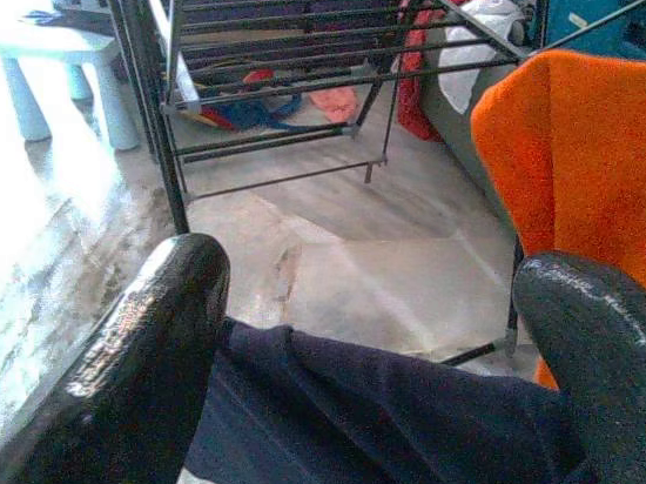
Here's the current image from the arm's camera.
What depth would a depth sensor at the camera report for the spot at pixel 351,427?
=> approximately 13.9 cm
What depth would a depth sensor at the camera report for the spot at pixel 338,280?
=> approximately 101.1 cm
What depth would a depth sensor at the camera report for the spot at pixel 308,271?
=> approximately 102.1 cm
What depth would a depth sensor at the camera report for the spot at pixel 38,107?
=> approximately 125.6 cm
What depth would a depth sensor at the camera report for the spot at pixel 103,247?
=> approximately 105.5 cm
